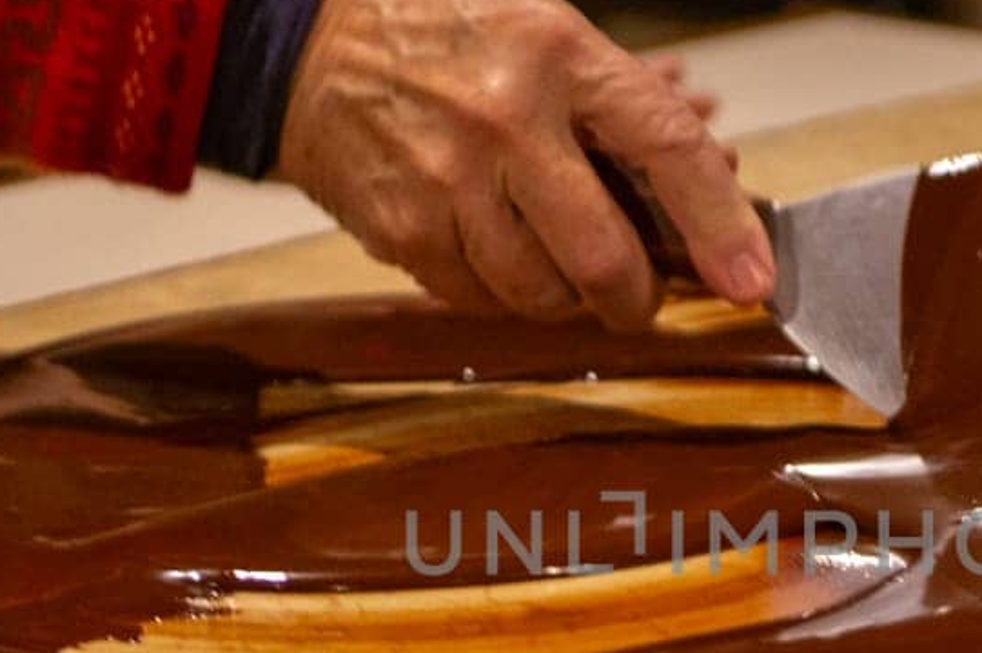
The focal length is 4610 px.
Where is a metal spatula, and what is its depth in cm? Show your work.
Position in the image: (817, 269)
Edges: (598, 156), (897, 312)
Size in the image = √((897 - 598)² + (312 - 156)²) = 337 px
Actual size ≈ 9.5 cm
Distance from the camera = focal length × actual size / size in the image = 4610 × 9.5 / 337 = 130.0 cm
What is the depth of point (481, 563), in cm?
118.1
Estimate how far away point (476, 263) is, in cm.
129.0
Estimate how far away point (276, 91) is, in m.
1.294
